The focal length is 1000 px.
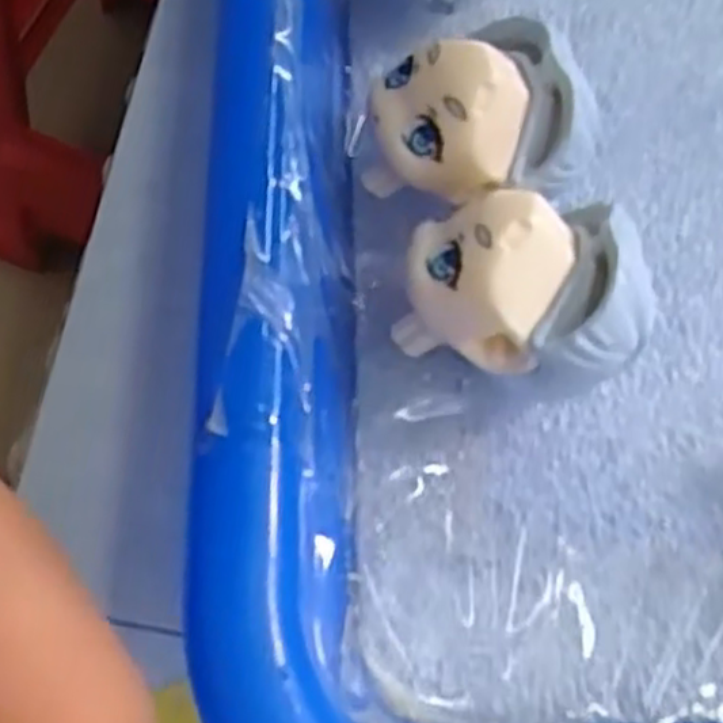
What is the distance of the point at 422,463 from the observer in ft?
0.406

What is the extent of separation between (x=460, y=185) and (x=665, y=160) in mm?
36

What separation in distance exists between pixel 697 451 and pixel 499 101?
49mm

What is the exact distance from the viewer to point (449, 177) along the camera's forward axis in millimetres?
121

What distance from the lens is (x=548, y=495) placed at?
0.124 metres

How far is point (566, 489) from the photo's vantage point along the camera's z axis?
125 millimetres

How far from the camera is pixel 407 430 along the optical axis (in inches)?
4.91

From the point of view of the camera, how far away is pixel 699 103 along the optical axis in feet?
0.474

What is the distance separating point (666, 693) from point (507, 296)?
0.156 feet

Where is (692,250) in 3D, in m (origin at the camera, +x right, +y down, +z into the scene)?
(0.044, -0.016, 0.138)

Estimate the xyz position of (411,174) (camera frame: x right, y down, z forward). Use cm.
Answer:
(0.6, -2.4, 12.2)

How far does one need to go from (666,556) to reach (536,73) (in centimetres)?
5.9

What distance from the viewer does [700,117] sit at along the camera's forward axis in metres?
0.144

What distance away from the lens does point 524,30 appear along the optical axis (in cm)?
12.5

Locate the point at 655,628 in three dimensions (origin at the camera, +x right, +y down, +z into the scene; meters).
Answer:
(0.033, 0.029, 0.121)

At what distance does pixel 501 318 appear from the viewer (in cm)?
11.1
